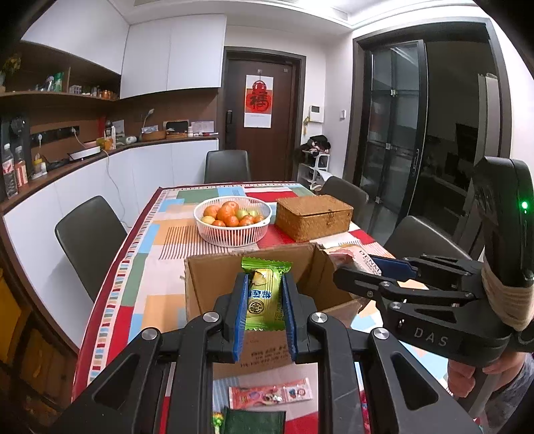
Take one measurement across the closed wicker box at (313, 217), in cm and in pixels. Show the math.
Real span ≈ 28.8 cm
Opposite edges: (275, 221), (353, 214)
Apparent span = √((353 − 275)² + (221 − 214)²) = 78 px
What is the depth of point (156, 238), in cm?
61.2
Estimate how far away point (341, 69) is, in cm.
163.4
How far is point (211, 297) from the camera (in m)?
0.350
